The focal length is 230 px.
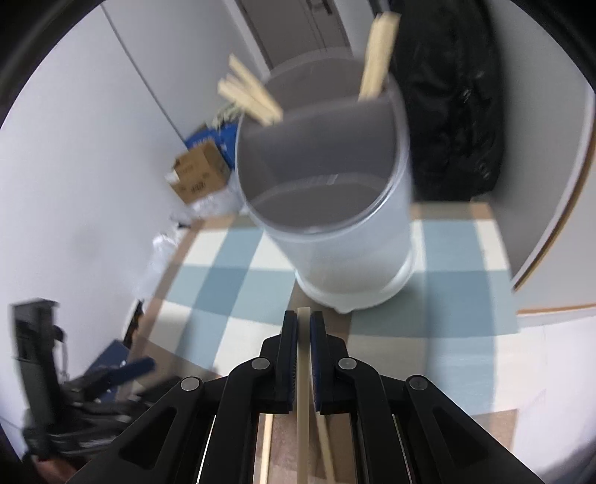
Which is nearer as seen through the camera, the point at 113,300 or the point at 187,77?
the point at 113,300

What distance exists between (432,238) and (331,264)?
131mm

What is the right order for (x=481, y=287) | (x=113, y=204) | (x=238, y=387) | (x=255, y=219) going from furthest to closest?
(x=113, y=204)
(x=481, y=287)
(x=255, y=219)
(x=238, y=387)

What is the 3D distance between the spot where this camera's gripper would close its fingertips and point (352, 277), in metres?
0.047

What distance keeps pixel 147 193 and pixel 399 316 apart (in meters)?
1.181

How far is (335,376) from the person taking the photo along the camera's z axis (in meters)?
0.076

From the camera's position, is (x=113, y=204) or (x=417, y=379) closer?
(x=417, y=379)

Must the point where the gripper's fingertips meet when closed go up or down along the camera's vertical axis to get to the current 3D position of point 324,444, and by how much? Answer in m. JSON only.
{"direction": "down", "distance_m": 0.106}

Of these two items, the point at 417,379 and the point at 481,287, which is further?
the point at 481,287

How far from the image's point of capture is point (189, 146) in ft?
3.622

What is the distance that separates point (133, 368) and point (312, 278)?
0.693 ft

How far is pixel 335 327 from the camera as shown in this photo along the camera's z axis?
191mm

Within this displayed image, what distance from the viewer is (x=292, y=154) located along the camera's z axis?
0.155 meters

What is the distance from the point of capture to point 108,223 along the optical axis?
723 millimetres

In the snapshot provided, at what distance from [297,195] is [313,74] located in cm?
10.1

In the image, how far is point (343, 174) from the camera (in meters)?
0.157

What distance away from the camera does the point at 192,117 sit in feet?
3.646

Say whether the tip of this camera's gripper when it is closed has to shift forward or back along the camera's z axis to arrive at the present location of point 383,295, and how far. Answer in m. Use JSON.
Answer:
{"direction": "forward", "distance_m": 0.042}

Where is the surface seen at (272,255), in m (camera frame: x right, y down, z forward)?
(-0.037, -0.003, 0.266)

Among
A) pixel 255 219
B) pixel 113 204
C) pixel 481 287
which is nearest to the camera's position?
pixel 255 219

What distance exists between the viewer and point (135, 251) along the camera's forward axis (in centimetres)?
86.2

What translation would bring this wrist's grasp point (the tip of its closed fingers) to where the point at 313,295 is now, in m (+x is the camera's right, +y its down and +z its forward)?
(0.007, -0.004, 0.067)

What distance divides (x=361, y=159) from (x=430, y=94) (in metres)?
0.219

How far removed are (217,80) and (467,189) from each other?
5.933 ft

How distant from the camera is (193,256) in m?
0.316

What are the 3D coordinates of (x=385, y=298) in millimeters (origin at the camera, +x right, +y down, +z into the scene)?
(64, 32, 172)

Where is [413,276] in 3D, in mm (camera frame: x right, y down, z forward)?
(99, 17, 192)
